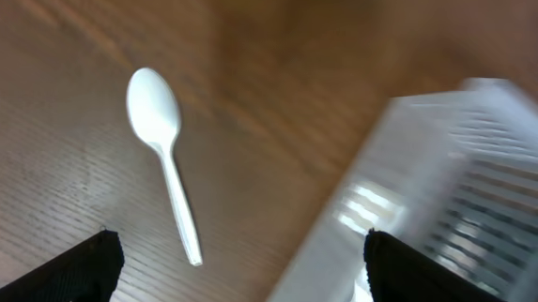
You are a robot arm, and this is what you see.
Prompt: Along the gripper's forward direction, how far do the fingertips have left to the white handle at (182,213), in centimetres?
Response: approximately 13.2 cm

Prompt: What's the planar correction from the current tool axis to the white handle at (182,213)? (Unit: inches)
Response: 1.9 in left / 3.8 in down

